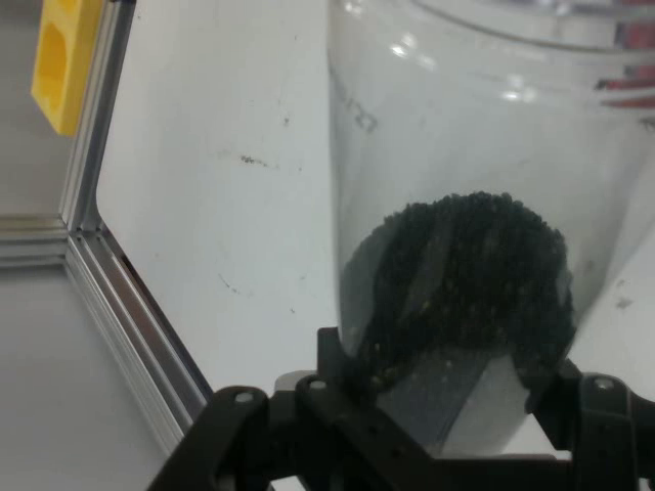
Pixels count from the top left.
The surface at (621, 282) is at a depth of 29.9cm.
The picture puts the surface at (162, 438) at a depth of 73.8cm.
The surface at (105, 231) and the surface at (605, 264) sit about 82.6cm from each other.
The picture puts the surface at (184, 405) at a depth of 74.4cm.
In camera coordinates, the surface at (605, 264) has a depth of 29.7cm.
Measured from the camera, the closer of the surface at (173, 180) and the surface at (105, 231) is the surface at (173, 180).
